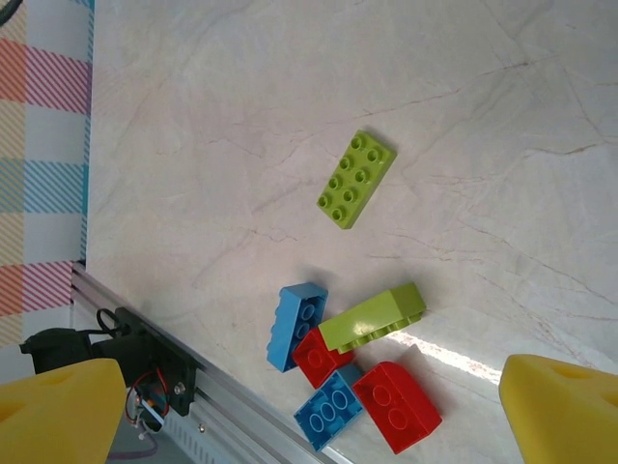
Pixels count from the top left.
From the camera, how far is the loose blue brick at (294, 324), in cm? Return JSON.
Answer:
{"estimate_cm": 27.6}
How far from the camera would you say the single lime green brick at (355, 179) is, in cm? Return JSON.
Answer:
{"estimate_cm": 25.8}
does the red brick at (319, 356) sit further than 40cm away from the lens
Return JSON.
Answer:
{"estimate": false}
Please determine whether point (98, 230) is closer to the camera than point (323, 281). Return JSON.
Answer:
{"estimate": false}
